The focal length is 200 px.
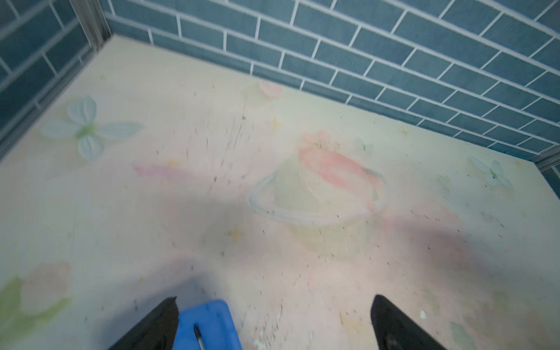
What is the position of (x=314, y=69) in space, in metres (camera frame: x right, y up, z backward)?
(0.090, 0.246, -0.440)

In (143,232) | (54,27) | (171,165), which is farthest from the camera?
(54,27)

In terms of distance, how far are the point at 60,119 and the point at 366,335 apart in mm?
491

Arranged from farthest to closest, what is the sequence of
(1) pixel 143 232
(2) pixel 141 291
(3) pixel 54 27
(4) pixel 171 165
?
(3) pixel 54 27 → (4) pixel 171 165 → (1) pixel 143 232 → (2) pixel 141 291

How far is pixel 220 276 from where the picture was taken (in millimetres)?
235

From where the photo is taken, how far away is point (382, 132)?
1.508 feet

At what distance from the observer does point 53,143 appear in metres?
0.254

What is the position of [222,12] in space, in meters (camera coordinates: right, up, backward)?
(-0.095, 0.298, -0.359)

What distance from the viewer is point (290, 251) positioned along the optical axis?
0.889ft

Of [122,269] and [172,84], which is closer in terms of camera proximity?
[122,269]

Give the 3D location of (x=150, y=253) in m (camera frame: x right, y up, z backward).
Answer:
(-0.142, -0.072, -0.226)

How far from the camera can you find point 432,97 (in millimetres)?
491

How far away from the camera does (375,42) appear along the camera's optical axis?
39.0 centimetres

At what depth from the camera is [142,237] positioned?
0.231 meters

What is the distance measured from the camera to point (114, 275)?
20.8 cm

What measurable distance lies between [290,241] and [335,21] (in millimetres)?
381

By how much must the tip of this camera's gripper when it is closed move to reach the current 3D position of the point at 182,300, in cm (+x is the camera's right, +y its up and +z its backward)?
(-9.9, -6.5, -11.9)

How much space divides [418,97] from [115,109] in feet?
2.116

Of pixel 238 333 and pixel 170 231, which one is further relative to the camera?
pixel 170 231

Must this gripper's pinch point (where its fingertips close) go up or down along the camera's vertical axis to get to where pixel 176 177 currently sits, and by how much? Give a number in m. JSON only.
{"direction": "up", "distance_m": 0.062}

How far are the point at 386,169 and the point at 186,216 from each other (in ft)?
1.260

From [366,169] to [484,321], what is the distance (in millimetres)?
285

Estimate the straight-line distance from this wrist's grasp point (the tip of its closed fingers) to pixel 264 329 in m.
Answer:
0.164

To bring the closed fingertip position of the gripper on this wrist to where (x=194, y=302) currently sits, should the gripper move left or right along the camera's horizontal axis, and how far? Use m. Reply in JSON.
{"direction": "left", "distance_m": 0.086}

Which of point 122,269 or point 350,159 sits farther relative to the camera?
point 350,159

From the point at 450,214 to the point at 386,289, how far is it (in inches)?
9.63

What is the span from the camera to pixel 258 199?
29.3 centimetres
